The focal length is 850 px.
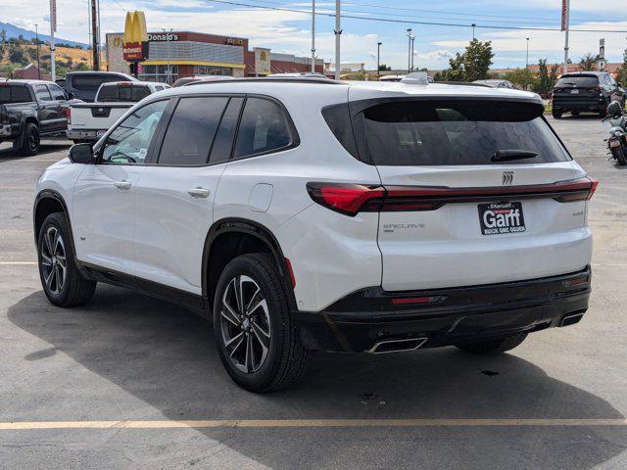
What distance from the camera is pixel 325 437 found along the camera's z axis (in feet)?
14.4

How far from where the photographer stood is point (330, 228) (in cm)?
434

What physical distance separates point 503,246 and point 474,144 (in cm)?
58

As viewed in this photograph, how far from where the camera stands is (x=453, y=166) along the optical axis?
4461mm

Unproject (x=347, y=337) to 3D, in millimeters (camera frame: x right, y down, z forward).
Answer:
(176, 532, 4398)

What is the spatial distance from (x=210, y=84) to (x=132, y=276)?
1502 mm

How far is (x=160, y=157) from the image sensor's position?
19.4 feet

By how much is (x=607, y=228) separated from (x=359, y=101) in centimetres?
749

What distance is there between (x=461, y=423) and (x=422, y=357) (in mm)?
1256

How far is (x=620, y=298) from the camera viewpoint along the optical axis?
7.53 meters

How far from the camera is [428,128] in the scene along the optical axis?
4598 millimetres

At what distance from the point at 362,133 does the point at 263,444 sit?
1.70 m

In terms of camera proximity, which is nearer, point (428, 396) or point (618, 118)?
point (428, 396)

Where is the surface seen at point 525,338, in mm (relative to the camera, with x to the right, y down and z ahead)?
(1527, 744, 6090)

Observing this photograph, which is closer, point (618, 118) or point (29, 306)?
point (29, 306)

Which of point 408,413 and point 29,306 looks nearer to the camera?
point 408,413

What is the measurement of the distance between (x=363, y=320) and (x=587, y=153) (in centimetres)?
1819

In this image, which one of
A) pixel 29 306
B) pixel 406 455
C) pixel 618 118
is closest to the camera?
pixel 406 455

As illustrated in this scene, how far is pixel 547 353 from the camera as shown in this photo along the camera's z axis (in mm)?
5914

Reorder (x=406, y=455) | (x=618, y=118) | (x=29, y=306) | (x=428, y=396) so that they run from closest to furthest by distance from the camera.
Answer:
(x=406, y=455)
(x=428, y=396)
(x=29, y=306)
(x=618, y=118)

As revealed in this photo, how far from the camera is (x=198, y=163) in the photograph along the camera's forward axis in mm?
5520

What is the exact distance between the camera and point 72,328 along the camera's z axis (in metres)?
6.52

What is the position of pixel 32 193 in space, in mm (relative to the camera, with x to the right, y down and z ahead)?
(-4979, -739, 15008)
